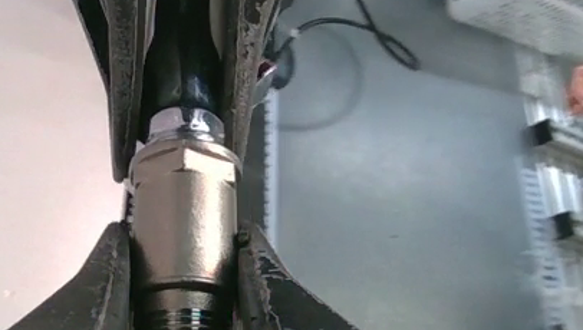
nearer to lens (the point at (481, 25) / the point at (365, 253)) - The point at (365, 253).
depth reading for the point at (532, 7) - 77 cm.
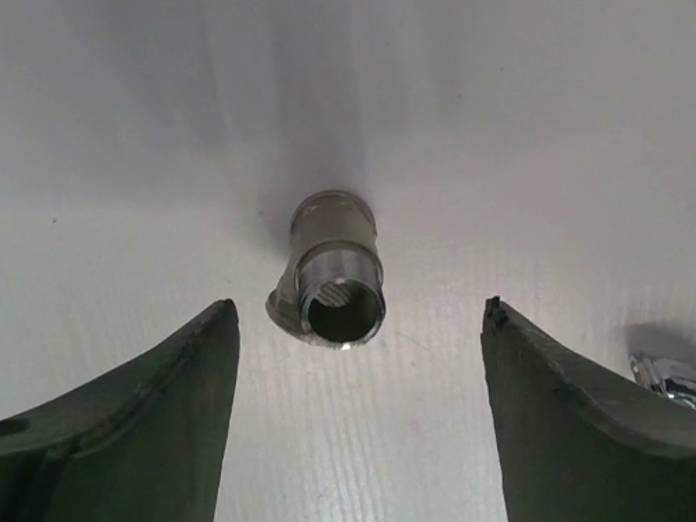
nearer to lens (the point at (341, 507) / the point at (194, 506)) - The point at (194, 506).
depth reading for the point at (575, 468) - 8 cm.
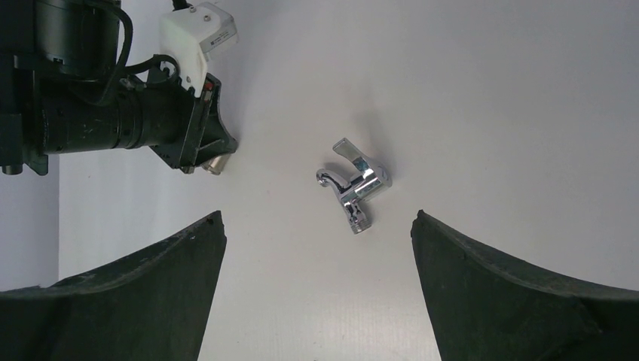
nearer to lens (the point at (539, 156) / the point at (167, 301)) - The point at (167, 301).
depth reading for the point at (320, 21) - 36 cm.
